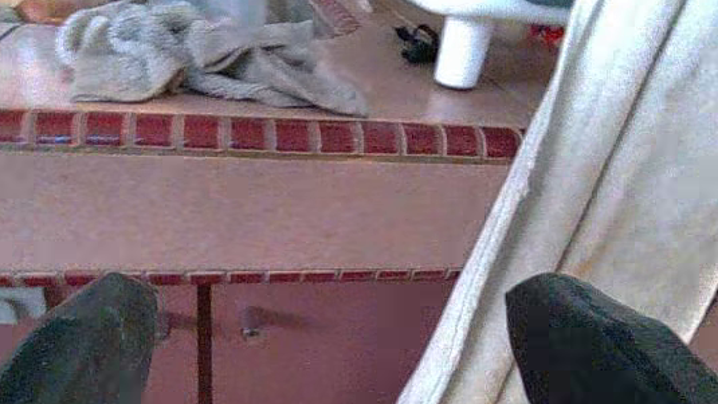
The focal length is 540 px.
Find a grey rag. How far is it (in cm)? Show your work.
Position in the image: (128, 51)
Opposite edges: (56, 47), (316, 61)
Apparent span = √((316 − 56)² + (61 − 47)²) = 260 px
True span ≈ 13.6 cm
Distance = focal length × true span / apparent span = 540 × 13.6 / 260 = 28.2 cm
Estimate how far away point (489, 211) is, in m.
0.271
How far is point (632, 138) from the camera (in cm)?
23.1
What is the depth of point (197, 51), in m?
0.253
